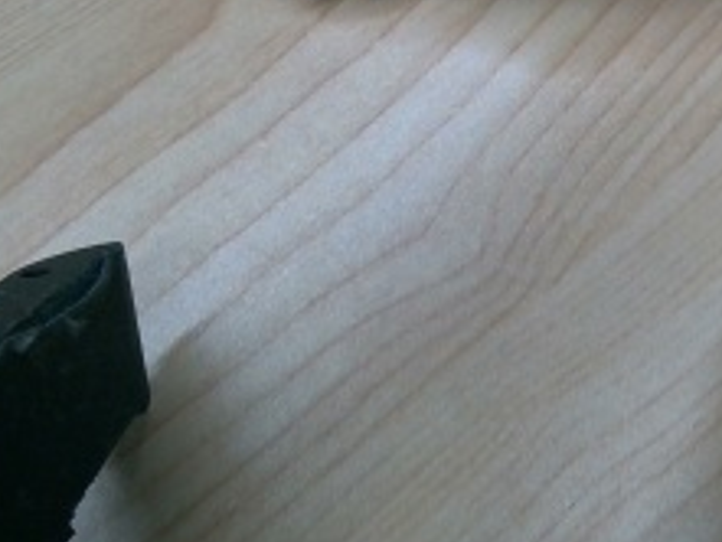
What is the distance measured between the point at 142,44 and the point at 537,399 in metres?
0.09

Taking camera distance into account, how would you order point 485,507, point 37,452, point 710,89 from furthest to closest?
point 710,89, point 485,507, point 37,452

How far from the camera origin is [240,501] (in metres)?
0.09

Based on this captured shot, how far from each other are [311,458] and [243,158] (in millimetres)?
48

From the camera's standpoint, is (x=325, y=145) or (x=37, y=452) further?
(x=325, y=145)

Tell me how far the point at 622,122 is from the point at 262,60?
0.197 ft

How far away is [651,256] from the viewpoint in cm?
10.1

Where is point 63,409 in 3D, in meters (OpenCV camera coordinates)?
(-0.029, 0.014, 0.072)

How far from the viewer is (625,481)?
0.290 feet

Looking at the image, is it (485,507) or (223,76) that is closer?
(485,507)

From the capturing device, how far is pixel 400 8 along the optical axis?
0.12 meters

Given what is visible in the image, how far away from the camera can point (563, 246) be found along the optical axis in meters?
0.10

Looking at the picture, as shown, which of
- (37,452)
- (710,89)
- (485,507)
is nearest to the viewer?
(37,452)

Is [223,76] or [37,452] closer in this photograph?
[37,452]

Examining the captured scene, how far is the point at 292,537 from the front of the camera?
0.295ft

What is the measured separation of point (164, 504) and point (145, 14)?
83 mm

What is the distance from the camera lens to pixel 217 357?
0.331 feet

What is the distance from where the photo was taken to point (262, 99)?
0.388ft

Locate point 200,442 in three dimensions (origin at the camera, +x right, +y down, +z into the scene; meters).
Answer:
(-0.021, 0.023, 0.096)

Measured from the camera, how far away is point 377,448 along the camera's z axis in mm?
93

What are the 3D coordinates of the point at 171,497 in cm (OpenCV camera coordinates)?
(-2.4, 2.9, 9.4)

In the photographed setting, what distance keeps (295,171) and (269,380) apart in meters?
0.03

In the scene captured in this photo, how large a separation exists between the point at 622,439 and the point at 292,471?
44 millimetres
